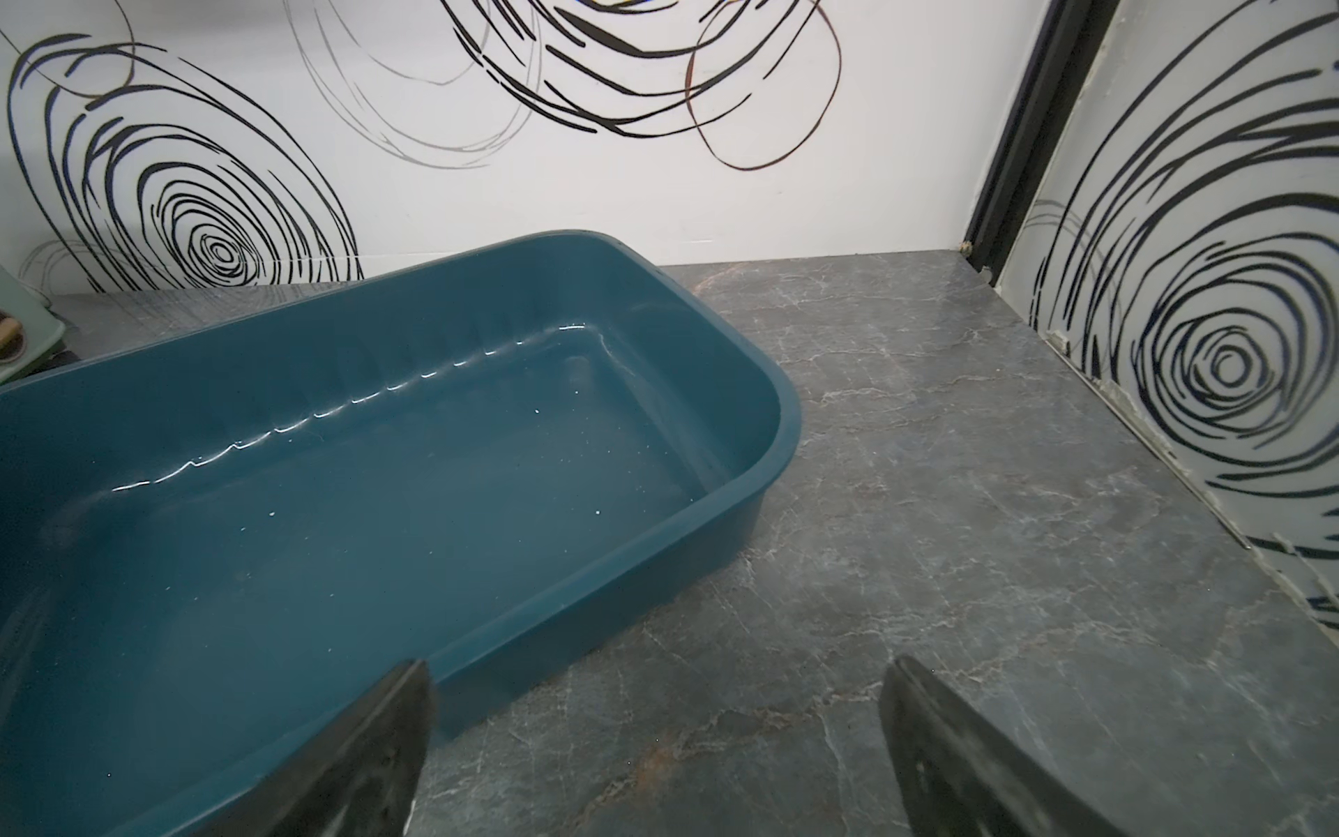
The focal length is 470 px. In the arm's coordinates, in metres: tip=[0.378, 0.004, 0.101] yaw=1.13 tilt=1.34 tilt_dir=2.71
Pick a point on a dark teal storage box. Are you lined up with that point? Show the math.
Dark teal storage box: at (443, 463)
Where the gripper would land, going straight down: (678, 812)
Offset right in the image ≈ -0.126 m
Offset up in the image ≈ 0.145 m
Image right, in the arm's axes = (cos(yaw), sin(yaw)) = (cos(1.13), sin(1.13)) = (0.427, 0.904)
Image up, in the arm's axes = (-sin(yaw), cos(yaw)) = (-0.904, 0.427)
Move = offset right * image right + offset up * image up = -0.126 * (0.427, 0.904) + 0.145 * (-0.904, 0.427) = (-0.185, -0.052) m
Target = tip + move = (0.378, 0.004) + (-0.185, -0.052) = (0.193, -0.048) m
Distance to move = sqrt((-0.185)^2 + (-0.052)^2) = 0.192 m
Lined up (within 0.02 m)? 0.192 >= 0.02, so no
